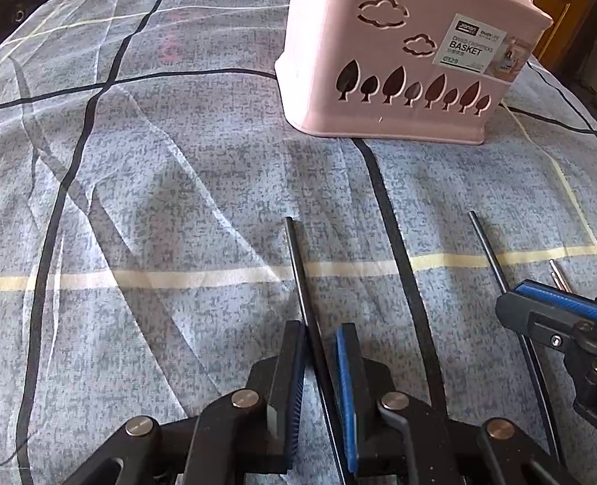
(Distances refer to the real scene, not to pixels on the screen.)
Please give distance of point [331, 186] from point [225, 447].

My estimate is 5.1 inches.

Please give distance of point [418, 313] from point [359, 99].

My estimate is 4.7 inches.

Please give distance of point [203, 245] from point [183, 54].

My estimate is 6.7 inches.

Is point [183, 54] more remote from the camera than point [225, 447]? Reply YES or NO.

YES

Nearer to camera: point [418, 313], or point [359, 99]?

Point [418, 313] is nearer the lens.

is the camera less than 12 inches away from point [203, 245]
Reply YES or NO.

YES

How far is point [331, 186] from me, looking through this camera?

Roughly 6.6 inches.

